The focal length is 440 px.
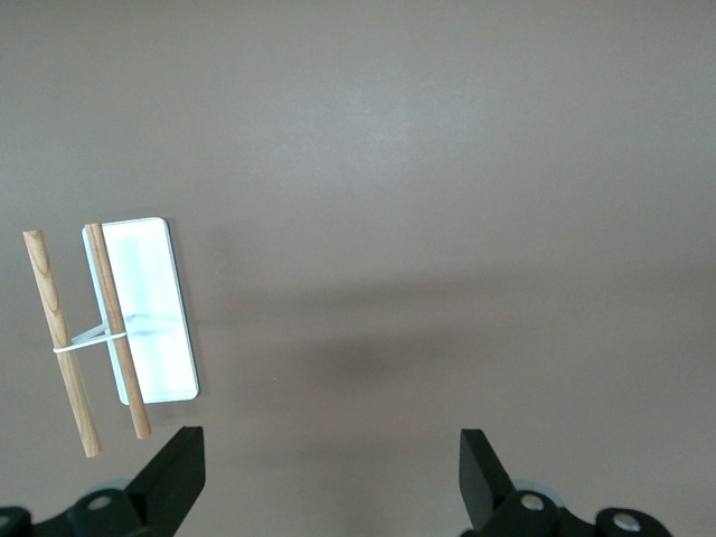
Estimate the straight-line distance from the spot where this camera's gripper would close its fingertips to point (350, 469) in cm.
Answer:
46.6

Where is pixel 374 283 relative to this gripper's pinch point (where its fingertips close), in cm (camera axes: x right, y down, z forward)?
(2.6, -5.0, 37.5)

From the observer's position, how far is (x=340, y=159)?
516 millimetres

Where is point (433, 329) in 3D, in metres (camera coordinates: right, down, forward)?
(0.091, 0.071, 0.547)

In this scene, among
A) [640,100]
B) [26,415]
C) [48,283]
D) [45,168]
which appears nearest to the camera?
[48,283]

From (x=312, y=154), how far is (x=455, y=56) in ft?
0.65

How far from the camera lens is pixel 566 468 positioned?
57.1 centimetres

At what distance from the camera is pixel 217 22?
496mm

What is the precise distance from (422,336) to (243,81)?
376 millimetres

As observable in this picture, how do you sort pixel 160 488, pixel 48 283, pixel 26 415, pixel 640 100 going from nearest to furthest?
pixel 160 488 → pixel 48 283 → pixel 640 100 → pixel 26 415

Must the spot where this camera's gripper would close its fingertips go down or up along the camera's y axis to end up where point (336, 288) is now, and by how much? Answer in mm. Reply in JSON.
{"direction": "up", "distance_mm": 44}

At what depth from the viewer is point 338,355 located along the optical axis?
557 millimetres

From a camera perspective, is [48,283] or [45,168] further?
[45,168]

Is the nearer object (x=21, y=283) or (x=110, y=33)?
(x=110, y=33)

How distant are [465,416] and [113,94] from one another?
1.942 feet

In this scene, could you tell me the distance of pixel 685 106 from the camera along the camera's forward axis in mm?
491

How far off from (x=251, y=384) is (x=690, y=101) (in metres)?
0.63

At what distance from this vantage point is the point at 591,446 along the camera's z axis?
56.5 cm

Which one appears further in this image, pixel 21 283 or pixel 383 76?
pixel 21 283

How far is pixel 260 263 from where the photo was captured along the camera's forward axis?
21.29 inches

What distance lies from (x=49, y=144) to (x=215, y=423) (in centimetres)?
40.8

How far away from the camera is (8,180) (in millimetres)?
536

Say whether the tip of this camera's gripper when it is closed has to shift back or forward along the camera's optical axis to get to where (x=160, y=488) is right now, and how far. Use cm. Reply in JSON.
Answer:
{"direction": "back", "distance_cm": 4.7}

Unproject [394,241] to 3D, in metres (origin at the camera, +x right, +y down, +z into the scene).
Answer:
(0.040, -0.039, 0.530)

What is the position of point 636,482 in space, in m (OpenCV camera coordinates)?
(0.364, 0.278, 0.570)

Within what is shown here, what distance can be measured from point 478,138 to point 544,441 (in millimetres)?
397

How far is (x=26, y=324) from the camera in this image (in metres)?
0.57
